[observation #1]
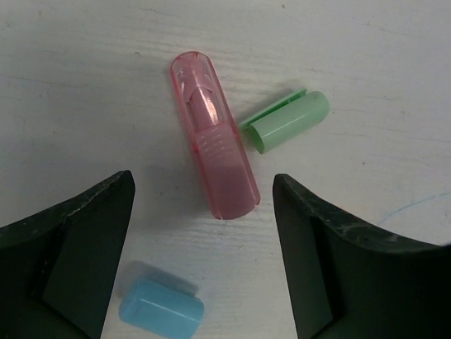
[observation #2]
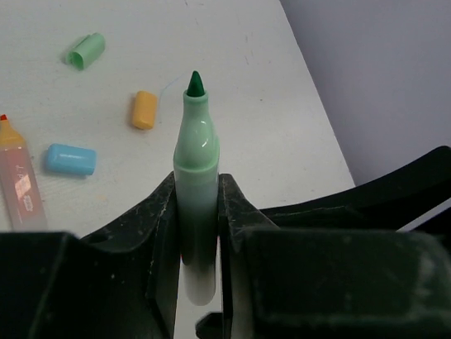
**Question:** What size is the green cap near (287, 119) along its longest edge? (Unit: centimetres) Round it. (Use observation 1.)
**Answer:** 4 cm

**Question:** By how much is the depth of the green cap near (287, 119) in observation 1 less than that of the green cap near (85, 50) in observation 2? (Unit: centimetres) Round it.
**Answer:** 16 cm

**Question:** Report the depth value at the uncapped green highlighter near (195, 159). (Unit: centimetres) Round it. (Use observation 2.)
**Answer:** 10 cm

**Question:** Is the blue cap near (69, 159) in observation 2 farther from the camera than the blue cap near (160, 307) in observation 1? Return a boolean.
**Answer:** True

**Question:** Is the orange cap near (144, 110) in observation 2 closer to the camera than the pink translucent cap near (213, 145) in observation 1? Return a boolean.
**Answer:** False

